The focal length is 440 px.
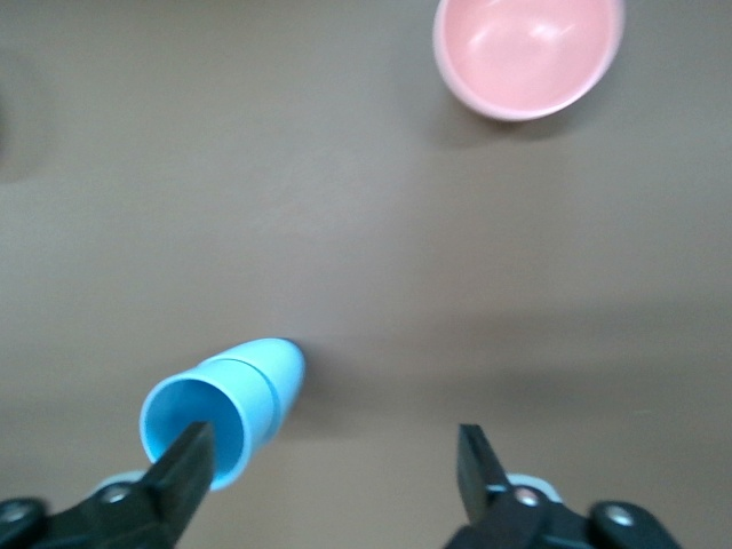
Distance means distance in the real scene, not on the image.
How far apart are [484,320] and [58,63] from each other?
1.625 feet

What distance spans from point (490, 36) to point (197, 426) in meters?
0.388

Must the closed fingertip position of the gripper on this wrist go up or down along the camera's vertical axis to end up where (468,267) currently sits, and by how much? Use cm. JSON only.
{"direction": "up", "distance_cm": 6.8}

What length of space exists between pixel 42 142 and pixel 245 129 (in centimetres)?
21.9

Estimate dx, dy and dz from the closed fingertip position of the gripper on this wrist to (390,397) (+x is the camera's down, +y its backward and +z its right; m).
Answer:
(0.058, -0.268, 0.032)

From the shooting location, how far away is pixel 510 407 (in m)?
0.418

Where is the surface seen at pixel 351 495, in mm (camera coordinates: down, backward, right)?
(222, -445, -17)

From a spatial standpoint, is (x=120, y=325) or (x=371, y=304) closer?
(x=371, y=304)

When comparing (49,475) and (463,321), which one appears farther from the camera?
(49,475)

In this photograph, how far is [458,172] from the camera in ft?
1.332

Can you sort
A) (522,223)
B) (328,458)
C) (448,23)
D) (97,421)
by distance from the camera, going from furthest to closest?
(97,421) > (328,458) > (522,223) > (448,23)

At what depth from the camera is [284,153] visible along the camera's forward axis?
0.424m

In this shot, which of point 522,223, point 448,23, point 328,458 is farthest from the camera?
point 328,458

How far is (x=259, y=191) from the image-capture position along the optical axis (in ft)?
1.411

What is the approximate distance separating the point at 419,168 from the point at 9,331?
470mm

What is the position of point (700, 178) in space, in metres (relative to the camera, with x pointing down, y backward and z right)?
(-0.085, -0.381, 0.288)

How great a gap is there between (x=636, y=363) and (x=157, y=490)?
1.361 ft

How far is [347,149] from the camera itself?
0.416 m

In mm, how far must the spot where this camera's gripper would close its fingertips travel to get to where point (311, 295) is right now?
275

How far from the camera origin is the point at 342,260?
1.397 ft

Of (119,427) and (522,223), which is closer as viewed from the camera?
(522,223)

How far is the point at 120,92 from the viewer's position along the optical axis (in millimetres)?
439

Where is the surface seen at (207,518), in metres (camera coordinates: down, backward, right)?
(0.258, -0.467, -0.172)

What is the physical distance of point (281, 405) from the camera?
332 millimetres

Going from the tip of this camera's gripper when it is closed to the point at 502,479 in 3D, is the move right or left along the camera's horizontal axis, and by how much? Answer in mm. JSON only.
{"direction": "right", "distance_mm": 46}

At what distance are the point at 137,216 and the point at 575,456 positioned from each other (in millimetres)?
490

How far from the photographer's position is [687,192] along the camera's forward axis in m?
0.383
